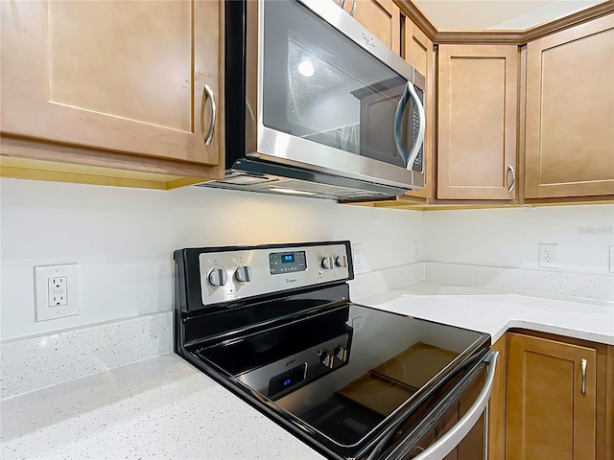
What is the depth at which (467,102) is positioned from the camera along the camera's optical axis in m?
1.47

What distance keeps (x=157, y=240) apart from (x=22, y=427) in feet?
1.53

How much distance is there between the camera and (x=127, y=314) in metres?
0.85

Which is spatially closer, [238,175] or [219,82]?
[219,82]

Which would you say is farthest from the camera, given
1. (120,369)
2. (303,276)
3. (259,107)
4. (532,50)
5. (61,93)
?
(532,50)

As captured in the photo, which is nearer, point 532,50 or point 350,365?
point 350,365

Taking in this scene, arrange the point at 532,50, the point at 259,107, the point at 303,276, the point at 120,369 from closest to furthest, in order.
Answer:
the point at 259,107 < the point at 120,369 < the point at 303,276 < the point at 532,50

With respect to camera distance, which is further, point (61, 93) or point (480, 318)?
point (480, 318)

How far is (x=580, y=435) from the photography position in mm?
1086

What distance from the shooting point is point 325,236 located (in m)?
1.39

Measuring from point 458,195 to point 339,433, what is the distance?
1.21 metres

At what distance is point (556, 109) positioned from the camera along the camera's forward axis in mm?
1380

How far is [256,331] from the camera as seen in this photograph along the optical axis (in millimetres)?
1030

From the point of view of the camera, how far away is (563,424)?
3.65ft

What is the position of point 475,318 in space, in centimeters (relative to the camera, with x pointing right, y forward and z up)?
(63, 123, -33)

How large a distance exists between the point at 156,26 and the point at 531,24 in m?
2.08

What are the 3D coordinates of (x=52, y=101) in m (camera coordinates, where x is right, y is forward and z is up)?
(-0.39, 0.50, 0.20)

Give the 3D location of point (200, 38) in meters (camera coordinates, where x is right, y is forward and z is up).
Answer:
(-0.22, 0.67, 0.39)

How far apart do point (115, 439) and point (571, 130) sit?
1.78m

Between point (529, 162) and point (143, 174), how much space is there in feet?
5.02

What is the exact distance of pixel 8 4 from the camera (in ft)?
1.52

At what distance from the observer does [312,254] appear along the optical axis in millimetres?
1232

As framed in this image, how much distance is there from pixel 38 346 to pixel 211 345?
0.38 meters
